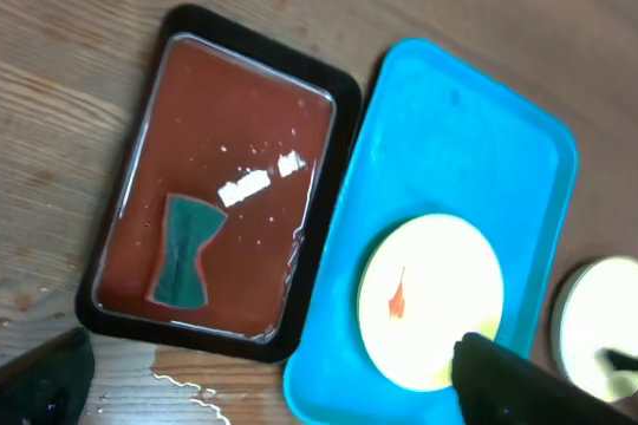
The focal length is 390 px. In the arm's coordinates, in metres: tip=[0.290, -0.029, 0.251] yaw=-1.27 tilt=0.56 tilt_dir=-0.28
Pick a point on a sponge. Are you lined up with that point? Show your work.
Sponge: pixel (193, 217)
Spot straight below the gripper: (176, 252)
Offset right in the image: about 0.014 m
Offset up in the image: about 0.031 m
Image right, in the arm's axes = (cos(yaw), sin(yaw)) = (cos(-1.27), sin(-1.27)) = (0.296, -0.955)
Image up, in the arm's axes = (-sin(yaw), cos(yaw)) = (0.955, 0.296)
Move = offset right * image right + offset up * image up = 0.014 * (0.296, -0.955) + 0.031 * (0.955, 0.296) = (0.034, -0.004) m
Target = tip + move = (0.290, -0.029) + (0.034, -0.004) = (0.324, -0.033) m
Distance to move = sqrt(0.034^2 + (-0.004)^2) = 0.034 m
Lined up (within 0.02 m)? 0.034 >= 0.02, so no
